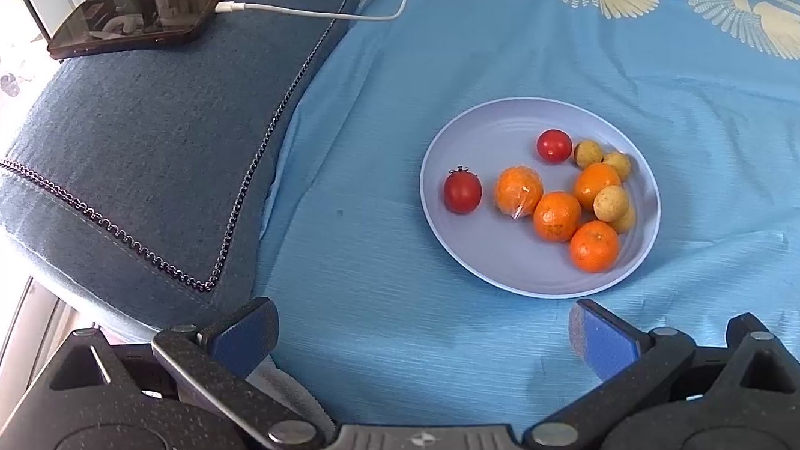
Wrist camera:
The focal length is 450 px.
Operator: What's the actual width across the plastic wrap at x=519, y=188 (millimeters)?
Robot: It measures about 35 millimeters.
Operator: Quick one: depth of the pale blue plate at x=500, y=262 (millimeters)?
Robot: I'd say 322 millimeters.
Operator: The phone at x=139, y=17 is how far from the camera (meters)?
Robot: That's 0.274 meters.
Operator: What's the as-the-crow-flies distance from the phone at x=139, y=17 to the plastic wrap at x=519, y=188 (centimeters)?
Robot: 32.4 centimeters or so.
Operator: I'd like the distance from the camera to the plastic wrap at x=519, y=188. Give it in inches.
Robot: The depth is 12.9 inches.
